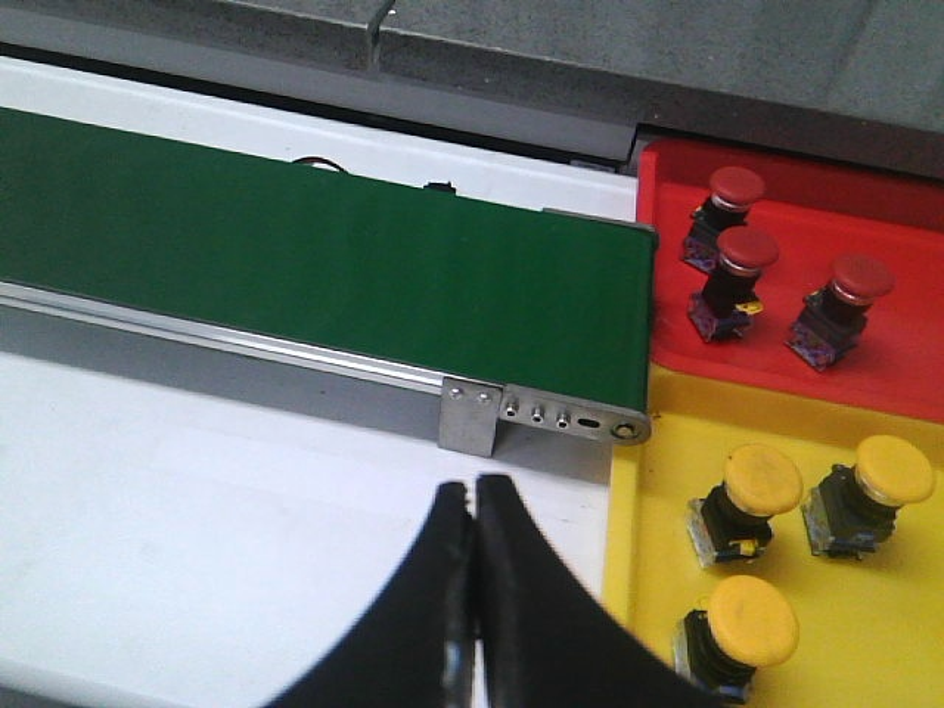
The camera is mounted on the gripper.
need width of the red button seen at column 739, row 185
3.6 centimetres
